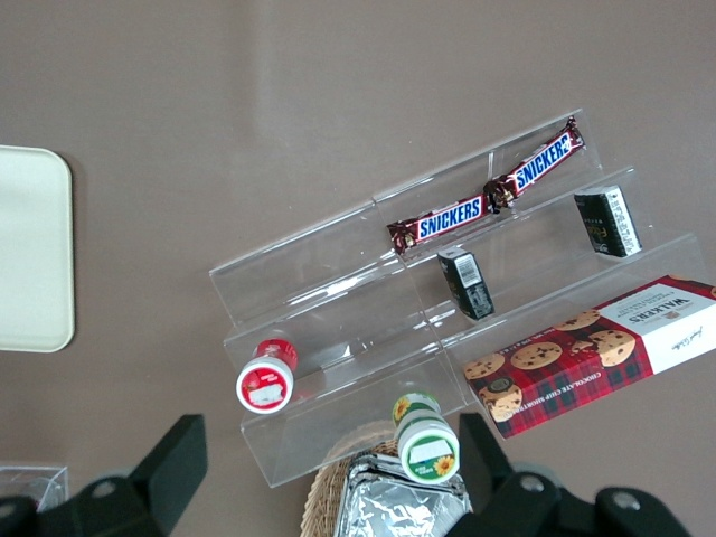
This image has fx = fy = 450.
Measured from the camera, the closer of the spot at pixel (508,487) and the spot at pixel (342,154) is the spot at pixel (508,487).
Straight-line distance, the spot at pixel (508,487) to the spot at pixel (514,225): 53.6cm.
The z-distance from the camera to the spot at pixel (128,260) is 57.3cm.
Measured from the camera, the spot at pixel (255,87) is 55.5cm away.
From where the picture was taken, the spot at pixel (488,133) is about 57.9cm away.
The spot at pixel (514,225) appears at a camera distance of 59.7cm.
